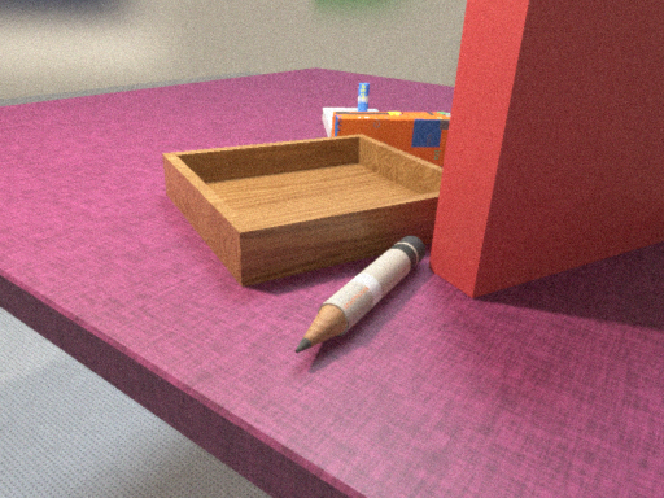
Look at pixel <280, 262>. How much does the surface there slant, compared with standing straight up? 0 degrees
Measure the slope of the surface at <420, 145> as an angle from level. 90 degrees
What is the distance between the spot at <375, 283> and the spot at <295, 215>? 11.2 centimeters
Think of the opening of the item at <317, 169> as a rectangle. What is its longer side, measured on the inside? 16.2 centimeters
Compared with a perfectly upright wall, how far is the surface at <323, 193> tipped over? 90 degrees
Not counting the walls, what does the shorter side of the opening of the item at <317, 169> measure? 14.2 centimeters
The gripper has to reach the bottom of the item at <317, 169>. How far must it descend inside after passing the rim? 2.4 centimeters
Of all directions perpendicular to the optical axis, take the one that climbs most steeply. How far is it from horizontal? 64 degrees
